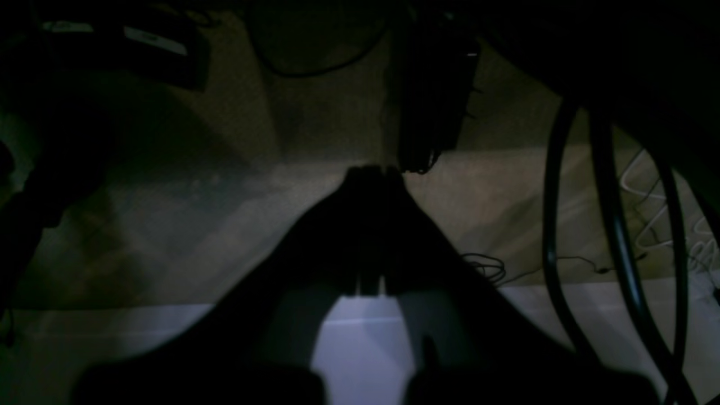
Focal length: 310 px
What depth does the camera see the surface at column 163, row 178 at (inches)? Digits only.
27.8
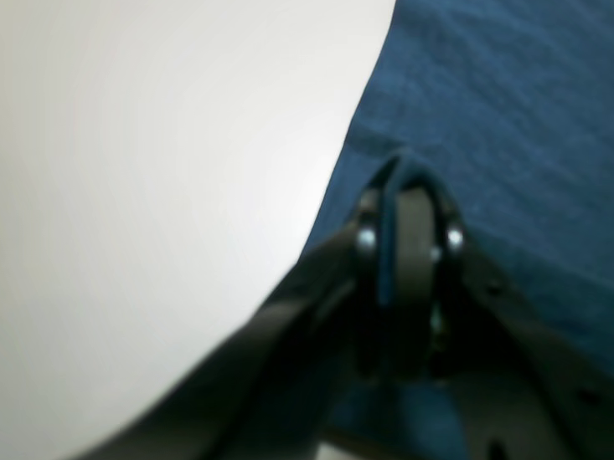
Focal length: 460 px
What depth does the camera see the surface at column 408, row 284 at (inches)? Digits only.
3.7
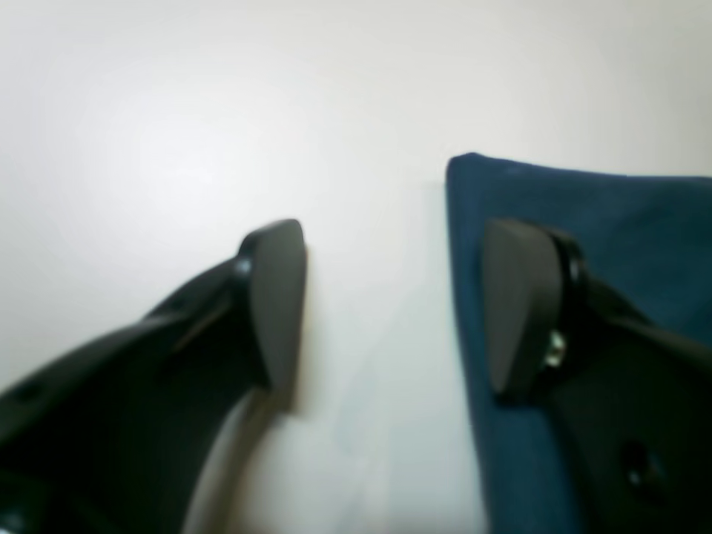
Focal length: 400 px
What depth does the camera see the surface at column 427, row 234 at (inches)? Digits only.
5.0
